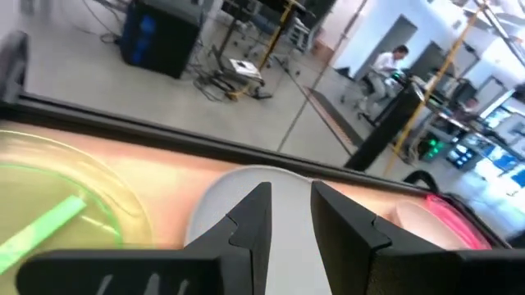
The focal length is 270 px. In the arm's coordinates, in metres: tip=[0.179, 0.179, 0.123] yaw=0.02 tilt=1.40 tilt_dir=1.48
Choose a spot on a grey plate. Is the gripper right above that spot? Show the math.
Grey plate: at (279, 197)
Where the gripper would land: below the image
Error right in the image ≈ 0.082 m
Error up in the image ≈ 0.164 m
Image right, in the arm's axes = (cos(yaw), sin(yaw)) = (cos(0.02), sin(0.02)) = (1.000, 0.020)
Image up, in the arm's axes = (-sin(yaw), cos(yaw)) = (-0.020, 1.000)
Move = error right × image right + error up × image up = 0.082 × (1.000, 0.020) + 0.164 × (-0.020, 1.000) = (0.079, 0.166) m
Goal = tip + move = (0.179, 0.179) + (0.079, 0.166) = (0.258, 0.345) m
Distance to move = √(0.079² + 0.166²) = 0.184 m
Lined up (within 0.02 m)? 0.184 ≥ 0.02, so no
